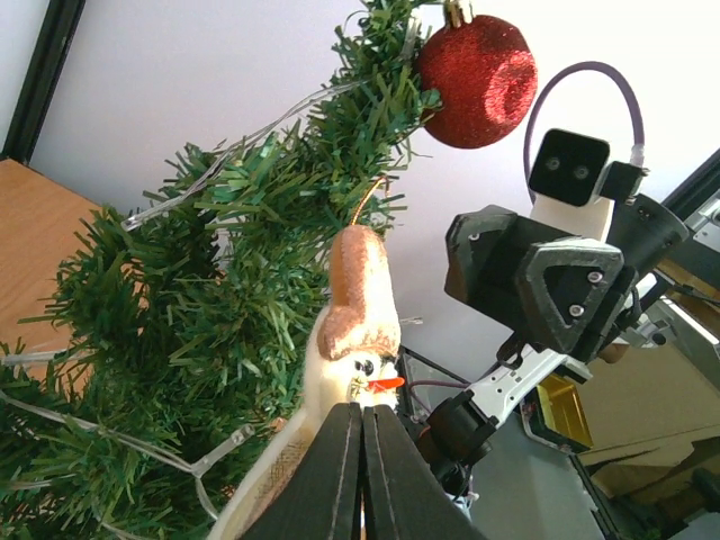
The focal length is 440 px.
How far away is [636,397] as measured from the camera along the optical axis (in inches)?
100.35

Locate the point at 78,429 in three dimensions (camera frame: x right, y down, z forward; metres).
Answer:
(-0.088, 0.050, 0.137)

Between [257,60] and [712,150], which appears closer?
[257,60]

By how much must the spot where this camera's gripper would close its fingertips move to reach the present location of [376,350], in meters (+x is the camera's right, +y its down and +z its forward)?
(0.003, -0.017, 0.007)

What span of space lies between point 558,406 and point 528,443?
20.5 cm

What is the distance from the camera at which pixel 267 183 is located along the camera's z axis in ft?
0.535

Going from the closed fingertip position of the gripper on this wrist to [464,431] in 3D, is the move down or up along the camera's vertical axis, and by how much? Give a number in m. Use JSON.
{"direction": "down", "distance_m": 0.182}

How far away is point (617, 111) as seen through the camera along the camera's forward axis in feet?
2.406

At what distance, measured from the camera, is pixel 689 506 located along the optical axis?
248.6cm

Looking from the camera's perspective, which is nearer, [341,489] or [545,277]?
[341,489]

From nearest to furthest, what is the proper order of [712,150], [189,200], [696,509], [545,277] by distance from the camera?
1. [189,200]
2. [545,277]
3. [712,150]
4. [696,509]

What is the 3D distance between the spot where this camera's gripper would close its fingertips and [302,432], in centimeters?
1.5

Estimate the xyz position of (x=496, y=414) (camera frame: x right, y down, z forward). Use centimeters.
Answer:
(19.0, 19.4, 59.4)

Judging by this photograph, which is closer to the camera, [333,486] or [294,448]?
[333,486]

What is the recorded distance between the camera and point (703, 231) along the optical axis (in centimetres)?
84.9

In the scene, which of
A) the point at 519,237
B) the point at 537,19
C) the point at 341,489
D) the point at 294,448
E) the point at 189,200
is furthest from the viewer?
the point at 537,19

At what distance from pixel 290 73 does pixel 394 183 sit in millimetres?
250

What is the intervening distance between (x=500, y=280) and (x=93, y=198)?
76.5 centimetres

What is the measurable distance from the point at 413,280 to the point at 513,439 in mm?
409

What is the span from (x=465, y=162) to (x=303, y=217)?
66.0 cm

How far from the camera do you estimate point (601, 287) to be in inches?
9.60

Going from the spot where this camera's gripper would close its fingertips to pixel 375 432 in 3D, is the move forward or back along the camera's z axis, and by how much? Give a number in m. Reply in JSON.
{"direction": "back", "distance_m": 0.017}

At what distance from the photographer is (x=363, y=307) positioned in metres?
0.099

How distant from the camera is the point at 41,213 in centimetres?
62.4

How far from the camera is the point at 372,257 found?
0.107 meters

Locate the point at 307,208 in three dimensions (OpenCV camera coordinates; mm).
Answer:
(-18, -24, 168)

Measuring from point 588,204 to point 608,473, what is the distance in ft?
10.397
